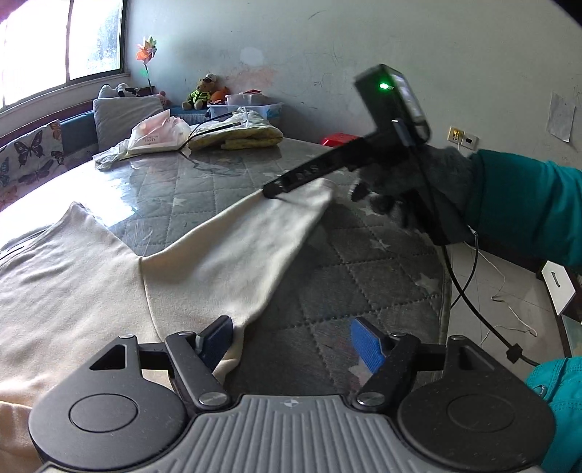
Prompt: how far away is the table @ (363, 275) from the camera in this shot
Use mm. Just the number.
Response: 222

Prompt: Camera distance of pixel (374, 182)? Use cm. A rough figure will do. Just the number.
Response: 24

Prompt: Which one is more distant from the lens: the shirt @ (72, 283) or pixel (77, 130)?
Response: pixel (77, 130)

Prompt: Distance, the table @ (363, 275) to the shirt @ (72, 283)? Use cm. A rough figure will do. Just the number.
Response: 26

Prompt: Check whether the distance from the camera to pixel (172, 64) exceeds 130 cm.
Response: yes

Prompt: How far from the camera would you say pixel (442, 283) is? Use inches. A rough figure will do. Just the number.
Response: 9

